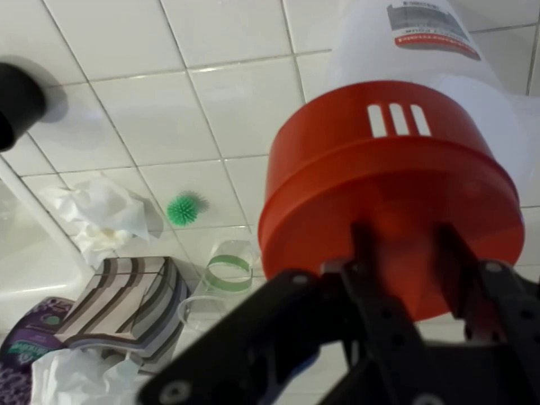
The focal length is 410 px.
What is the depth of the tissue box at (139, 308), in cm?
56.2
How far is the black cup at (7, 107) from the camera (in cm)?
42.4
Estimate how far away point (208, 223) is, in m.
0.567
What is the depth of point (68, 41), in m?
0.411
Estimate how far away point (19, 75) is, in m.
0.430
